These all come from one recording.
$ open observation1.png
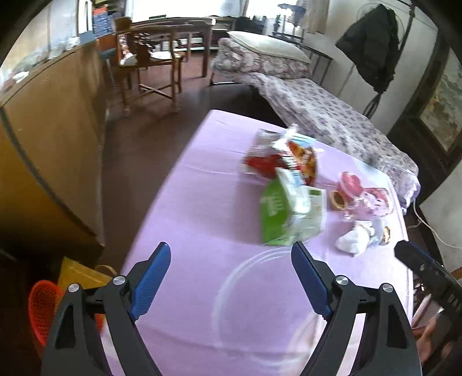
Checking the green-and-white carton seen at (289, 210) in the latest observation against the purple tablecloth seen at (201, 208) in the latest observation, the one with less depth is the green-and-white carton.
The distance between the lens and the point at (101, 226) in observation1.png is 62.9 cm.
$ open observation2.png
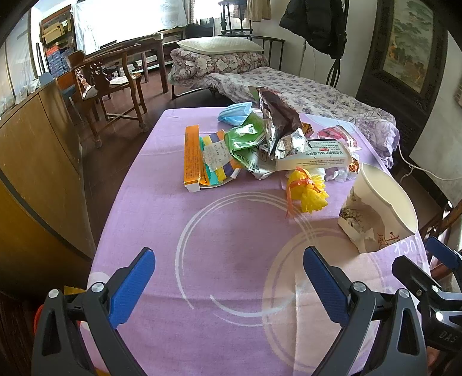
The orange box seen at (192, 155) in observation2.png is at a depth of 23.2 cm.
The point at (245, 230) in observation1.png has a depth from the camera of 20.8 cm.
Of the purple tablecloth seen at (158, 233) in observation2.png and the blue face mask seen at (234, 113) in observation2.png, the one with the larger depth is the blue face mask.
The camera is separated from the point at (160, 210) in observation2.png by 20.8 cm.
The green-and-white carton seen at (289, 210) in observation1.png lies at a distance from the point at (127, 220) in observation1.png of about 73.9 cm.
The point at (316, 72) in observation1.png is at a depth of 136.9 cm.
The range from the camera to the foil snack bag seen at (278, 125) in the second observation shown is 19.3 cm.
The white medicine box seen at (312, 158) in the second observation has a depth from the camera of 20.9 cm.
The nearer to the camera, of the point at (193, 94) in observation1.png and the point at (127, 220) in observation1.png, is the point at (127, 220) in observation1.png.
